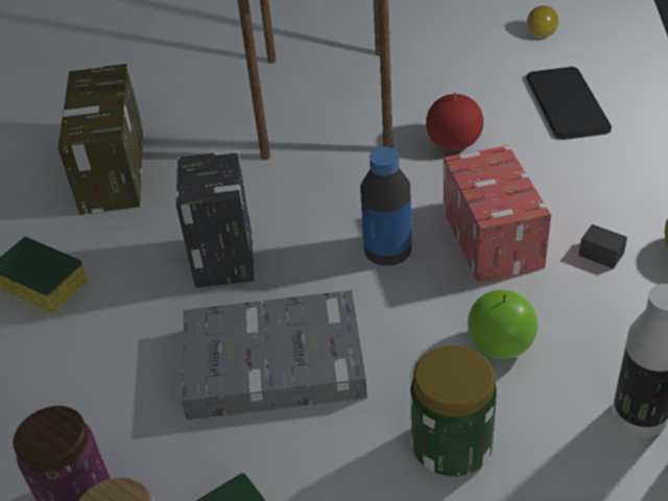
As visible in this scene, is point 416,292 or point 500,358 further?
point 416,292

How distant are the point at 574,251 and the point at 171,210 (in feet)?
1.510

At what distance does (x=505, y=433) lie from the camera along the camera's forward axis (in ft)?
2.820

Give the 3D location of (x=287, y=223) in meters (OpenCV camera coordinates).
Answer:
(-0.053, -0.030, 1.089)

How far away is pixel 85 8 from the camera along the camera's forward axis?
1494mm

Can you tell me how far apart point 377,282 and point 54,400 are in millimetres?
345

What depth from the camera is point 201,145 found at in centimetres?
121.0

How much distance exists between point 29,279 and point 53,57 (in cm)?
50.6

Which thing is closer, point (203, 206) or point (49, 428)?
point (49, 428)

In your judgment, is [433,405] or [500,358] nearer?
[433,405]

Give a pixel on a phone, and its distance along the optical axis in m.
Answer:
[568,103], 1.209 m

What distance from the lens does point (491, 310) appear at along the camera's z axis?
89.0 centimetres

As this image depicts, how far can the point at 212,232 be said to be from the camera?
971mm

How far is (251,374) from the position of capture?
0.895m

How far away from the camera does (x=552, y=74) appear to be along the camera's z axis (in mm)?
1259

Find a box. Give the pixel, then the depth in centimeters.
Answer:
(215, 218), 95.9 centimeters

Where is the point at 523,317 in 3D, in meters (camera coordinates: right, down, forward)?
(0.175, 0.062, 0.886)

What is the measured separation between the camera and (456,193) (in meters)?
1.011

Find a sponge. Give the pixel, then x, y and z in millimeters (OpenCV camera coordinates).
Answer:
(41, 273), at (-308, 25, 1007)

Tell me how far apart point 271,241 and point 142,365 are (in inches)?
8.31
